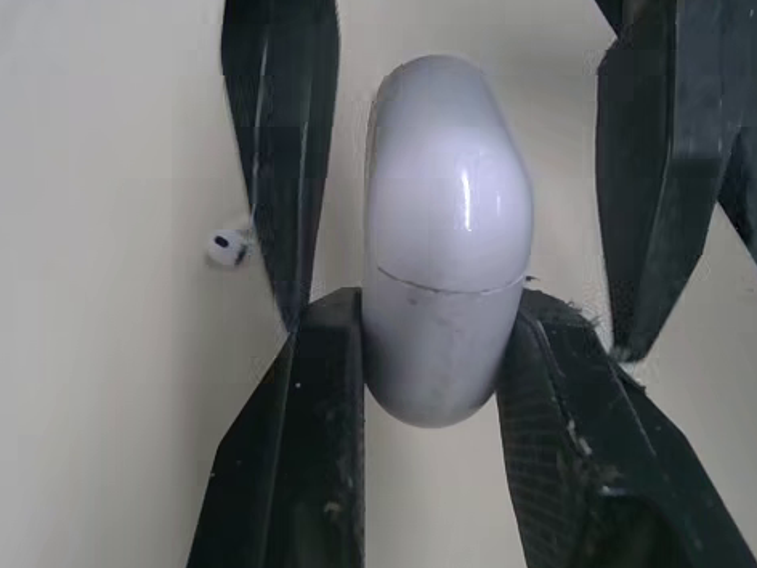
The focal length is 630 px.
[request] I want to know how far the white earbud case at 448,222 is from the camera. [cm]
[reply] Estimated at 7.0 cm.
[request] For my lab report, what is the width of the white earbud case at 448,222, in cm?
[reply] Something like 2.0 cm.
